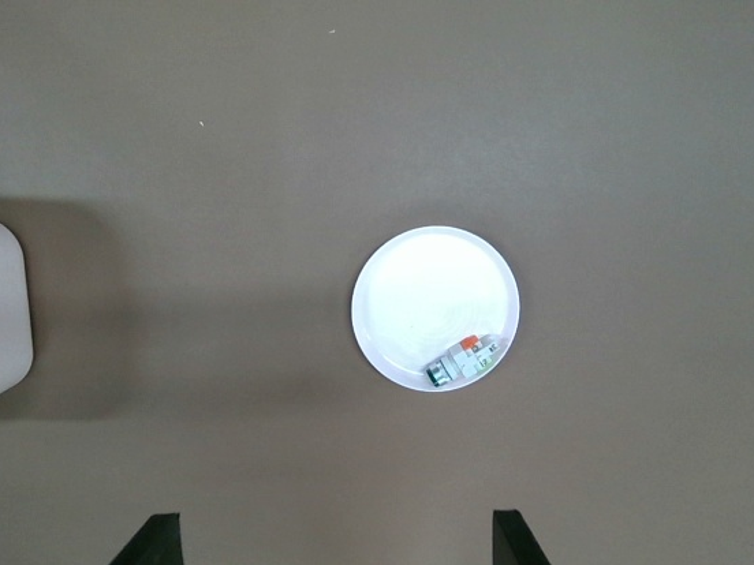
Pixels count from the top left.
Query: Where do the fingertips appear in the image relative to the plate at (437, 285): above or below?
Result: Below.
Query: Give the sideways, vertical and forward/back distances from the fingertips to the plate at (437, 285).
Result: Right: 0.088 m, up: 0.059 m, forward: 0.436 m.
